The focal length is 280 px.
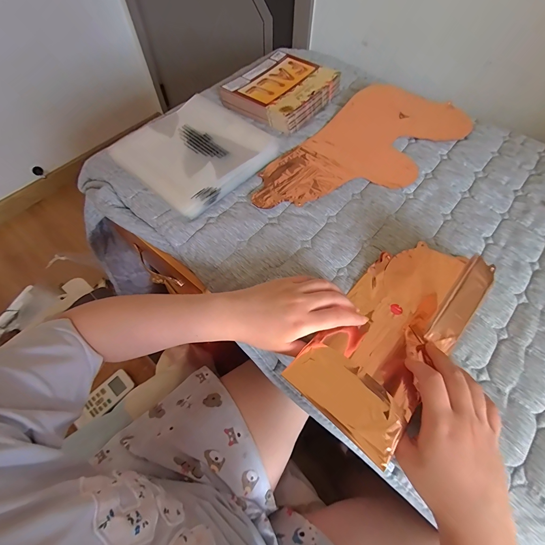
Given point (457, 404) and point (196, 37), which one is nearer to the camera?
point (457, 404)

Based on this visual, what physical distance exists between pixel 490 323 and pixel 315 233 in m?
0.25

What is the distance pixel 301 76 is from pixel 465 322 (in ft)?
1.81

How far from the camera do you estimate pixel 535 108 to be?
0.64 m

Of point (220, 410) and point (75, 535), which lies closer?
point (75, 535)

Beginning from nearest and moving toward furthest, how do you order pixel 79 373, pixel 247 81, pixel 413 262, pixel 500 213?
pixel 79 373
pixel 413 262
pixel 500 213
pixel 247 81

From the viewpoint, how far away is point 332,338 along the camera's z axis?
1.084ft

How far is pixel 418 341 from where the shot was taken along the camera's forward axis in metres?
0.34

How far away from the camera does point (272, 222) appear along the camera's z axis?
43.0cm

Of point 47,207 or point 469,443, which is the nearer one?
point 469,443

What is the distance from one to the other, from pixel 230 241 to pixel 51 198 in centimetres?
138.6

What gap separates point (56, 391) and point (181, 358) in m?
0.33

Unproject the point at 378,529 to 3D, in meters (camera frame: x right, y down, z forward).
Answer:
(0.173, 0.420, 0.458)

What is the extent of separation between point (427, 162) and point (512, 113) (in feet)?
1.25

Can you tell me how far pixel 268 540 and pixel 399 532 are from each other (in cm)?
21.3

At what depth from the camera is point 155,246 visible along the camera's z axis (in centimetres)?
43.6

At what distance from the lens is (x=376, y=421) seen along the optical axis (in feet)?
0.90

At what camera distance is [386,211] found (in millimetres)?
441

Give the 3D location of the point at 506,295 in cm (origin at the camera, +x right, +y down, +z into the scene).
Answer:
(30.7, 3.0, 36.7)

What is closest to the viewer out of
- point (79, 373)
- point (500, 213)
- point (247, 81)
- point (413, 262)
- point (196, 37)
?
point (79, 373)

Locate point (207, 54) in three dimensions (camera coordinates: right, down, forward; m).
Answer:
(-0.323, -1.090, 1.399)

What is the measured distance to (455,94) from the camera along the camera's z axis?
0.70 metres

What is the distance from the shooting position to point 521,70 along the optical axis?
0.62 m
